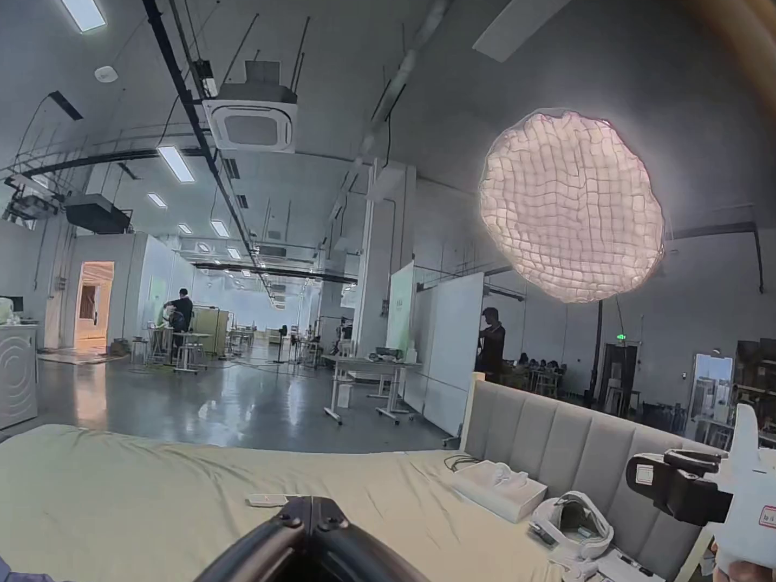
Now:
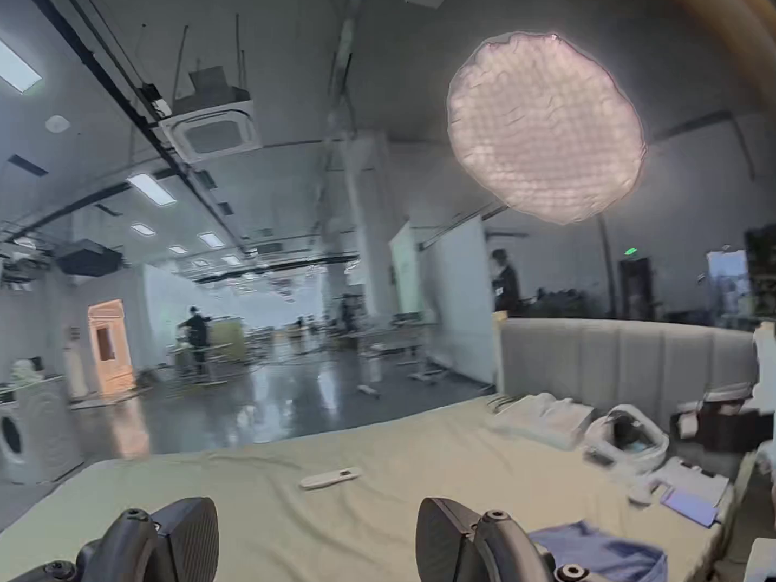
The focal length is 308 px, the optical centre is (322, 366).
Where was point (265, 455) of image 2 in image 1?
[217, 459]
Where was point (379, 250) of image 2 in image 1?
[378, 280]
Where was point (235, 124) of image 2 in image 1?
[275, 123]
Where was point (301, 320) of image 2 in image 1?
[285, 328]
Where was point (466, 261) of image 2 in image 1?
[460, 312]
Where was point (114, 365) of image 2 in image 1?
[92, 326]
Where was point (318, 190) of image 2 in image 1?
[334, 208]
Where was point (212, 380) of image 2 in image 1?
[183, 366]
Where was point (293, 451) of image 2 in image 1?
[246, 463]
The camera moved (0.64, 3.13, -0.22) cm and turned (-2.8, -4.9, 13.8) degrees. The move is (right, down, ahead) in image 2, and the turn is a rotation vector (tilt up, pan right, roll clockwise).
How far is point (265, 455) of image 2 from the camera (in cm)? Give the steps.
In image 1: (217, 459)
Lens distortion: small
With the camera's turn undone = (217, 459) rotated by (2.8, 4.9, -13.8) degrees = (269, 459)
Disparity in x = 269 - 265 = 4 px, too small to triangulate
Depth ≈ 108.7 cm
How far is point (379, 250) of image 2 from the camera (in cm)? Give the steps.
In image 1: (378, 280)
Lens distortion: small
With the camera's turn undone = (378, 280) rotated by (2.8, 4.9, -13.8) degrees = (382, 248)
Disparity in x = 382 - 379 = 3 px, too small to triangulate
Depth ≈ 614.6 cm
